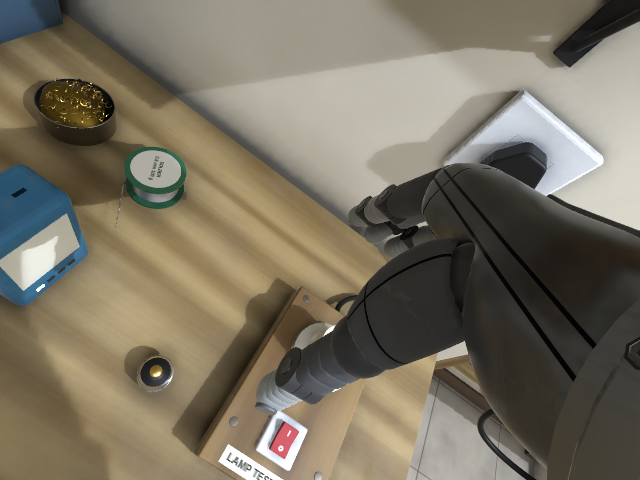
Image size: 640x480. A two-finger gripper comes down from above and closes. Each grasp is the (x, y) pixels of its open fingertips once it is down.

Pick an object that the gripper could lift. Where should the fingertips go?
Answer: [[112, 178], [194, 186]]

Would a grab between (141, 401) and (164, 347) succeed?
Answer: Yes

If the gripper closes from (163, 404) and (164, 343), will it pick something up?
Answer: Yes

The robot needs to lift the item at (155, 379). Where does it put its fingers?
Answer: [[122, 374], [187, 374]]

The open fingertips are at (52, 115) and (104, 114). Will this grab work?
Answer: No

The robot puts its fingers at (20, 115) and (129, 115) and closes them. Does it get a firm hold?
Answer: Yes

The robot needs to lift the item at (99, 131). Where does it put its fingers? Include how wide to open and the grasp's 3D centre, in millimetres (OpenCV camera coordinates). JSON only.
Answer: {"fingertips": [[23, 114], [128, 115]], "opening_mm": 86, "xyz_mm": [-242, -125, 333]}

